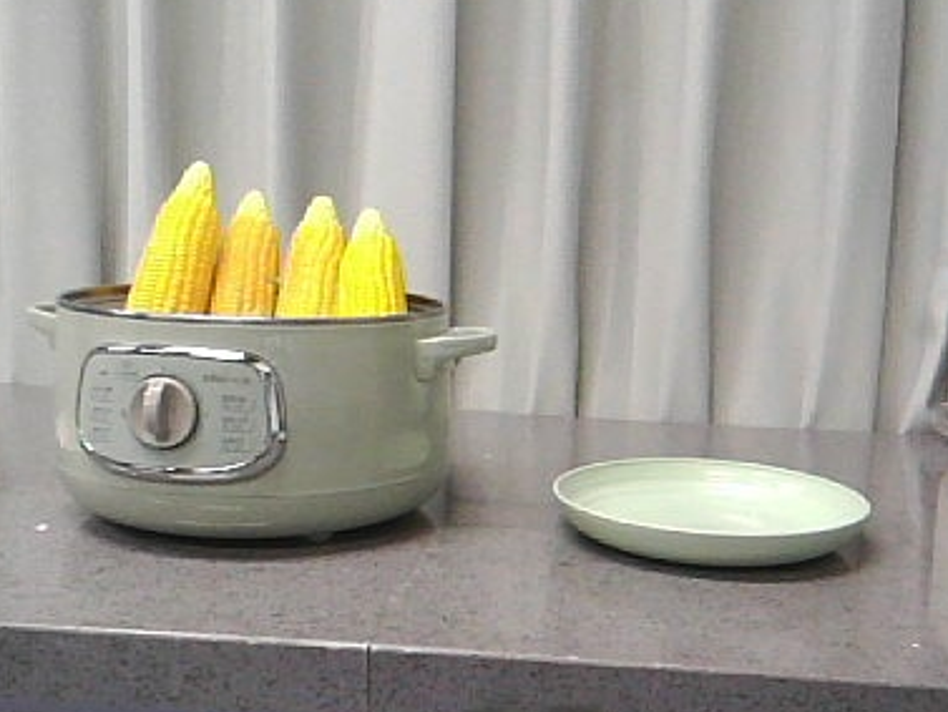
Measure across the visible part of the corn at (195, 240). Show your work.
Real size ≈ 4.2 cm
Edges: (153, 232), (219, 245)
Size in the image = √((219 - 153)² + (245 - 232)²) = 67 px
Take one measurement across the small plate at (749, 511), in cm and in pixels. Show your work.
Real size ≈ 18.3 cm
Edges: (567, 511), (868, 511)
Size in the image = 868 - 567 = 301 px
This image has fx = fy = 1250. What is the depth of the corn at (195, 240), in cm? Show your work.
Depth = focal length × real size / size in the image = 1250 × 4.2 / 67 = 78.4 cm
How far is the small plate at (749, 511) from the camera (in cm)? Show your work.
Depth = focal length × real size / size in the image = 1250 × 18.3 / 301 = 76.0 cm
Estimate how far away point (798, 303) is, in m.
1.17
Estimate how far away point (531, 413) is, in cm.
120.9
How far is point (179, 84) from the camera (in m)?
1.16
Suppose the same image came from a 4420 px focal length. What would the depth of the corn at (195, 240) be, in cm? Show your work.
Depth = focal length × real size / size in the image = 4420 × 4.2 / 67 = 277.1 cm
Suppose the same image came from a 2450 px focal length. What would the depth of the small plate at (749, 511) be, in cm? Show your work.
Depth = focal length × real size / size in the image = 2450 × 18.3 / 301 = 149.0 cm
